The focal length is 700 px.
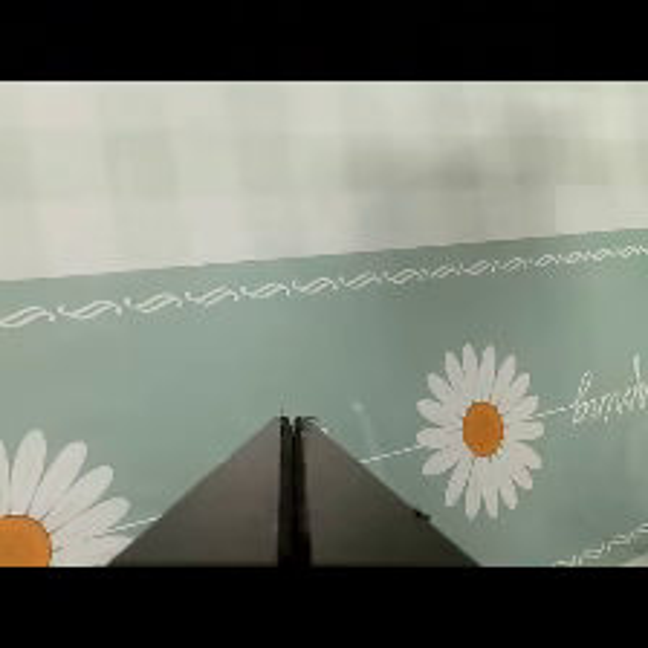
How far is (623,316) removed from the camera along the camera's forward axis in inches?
22.95

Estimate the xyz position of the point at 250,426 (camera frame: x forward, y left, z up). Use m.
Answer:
(0.400, 0.030, -0.053)

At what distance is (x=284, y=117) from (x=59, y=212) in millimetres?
156

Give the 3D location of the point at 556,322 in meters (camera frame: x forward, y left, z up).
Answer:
(0.541, -0.198, 0.010)

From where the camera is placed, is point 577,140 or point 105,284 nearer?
point 105,284

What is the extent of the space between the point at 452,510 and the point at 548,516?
0.093 m

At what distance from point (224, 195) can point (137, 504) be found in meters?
0.181

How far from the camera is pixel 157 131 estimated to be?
0.392 meters

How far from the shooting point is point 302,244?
0.432 meters

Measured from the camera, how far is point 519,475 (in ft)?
1.645

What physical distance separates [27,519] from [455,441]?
27.6cm

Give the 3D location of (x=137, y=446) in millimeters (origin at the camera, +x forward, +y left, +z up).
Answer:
(365, 86, -59)

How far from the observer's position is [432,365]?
47.3 cm

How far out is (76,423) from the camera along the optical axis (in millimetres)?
351

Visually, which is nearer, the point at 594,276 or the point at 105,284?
the point at 105,284

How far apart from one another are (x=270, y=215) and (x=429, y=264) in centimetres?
12.6

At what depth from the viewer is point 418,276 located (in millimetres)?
476

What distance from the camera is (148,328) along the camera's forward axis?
1.235ft

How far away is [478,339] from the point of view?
49.7cm
